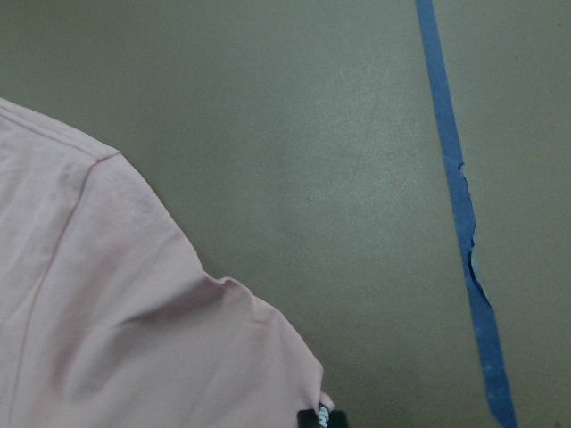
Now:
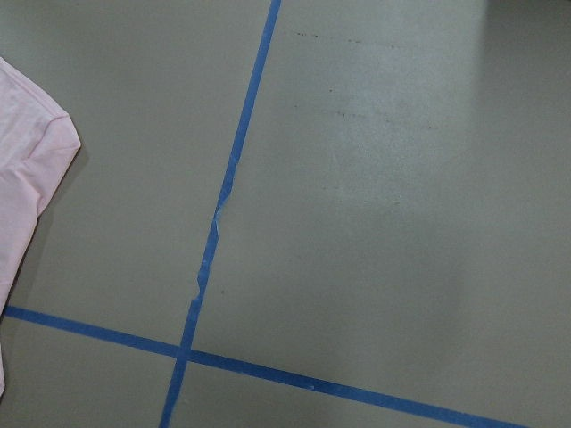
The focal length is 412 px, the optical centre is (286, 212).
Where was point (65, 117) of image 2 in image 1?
[114, 156]
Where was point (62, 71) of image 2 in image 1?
[88, 84]
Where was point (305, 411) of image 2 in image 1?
out of view
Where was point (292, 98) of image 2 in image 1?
[506, 42]
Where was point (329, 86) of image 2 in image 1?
[556, 15]
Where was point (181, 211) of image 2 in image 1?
[402, 273]
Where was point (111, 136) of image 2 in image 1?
[214, 169]
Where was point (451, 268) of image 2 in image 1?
out of view
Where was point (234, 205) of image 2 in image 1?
[497, 237]
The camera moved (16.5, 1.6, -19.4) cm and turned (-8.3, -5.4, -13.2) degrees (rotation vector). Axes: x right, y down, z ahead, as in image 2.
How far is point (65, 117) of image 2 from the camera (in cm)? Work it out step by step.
Match in image 1: (114, 156)
Lens distortion: small
Without the rotation = (114, 156) rotated by (8.3, 5.4, 13.2) degrees = (176, 63)
Parallax in x = 176 - 65 = 111 px
Pixels from centre = 176 - 286 = -110 px
Depth = (focal length * move right - pixels from centre * move ahead) / parallax = (412 * 16.5 - (-110) * (-19.4)) / 111 = (6798 - 2134) / 111 = 4664 / 111 = 42.0 cm
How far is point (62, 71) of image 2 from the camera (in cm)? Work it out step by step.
Match in image 1: (88, 84)
Lens distortion: small
Without the rotation = (88, 84) rotated by (8.3, 5.4, 13.2) degrees = (164, -18)
Parallax in x = 164 - 62 = 102 px
Pixels from centre = 164 - 286 = -122 px
Depth = (focal length * move right - pixels from centre * move ahead) / parallax = (412 * 16.5 - (-122) * (-19.4)) / 102 = (6798 - 2366.8) / 102 = 4431.2 / 102 = 43.4 cm
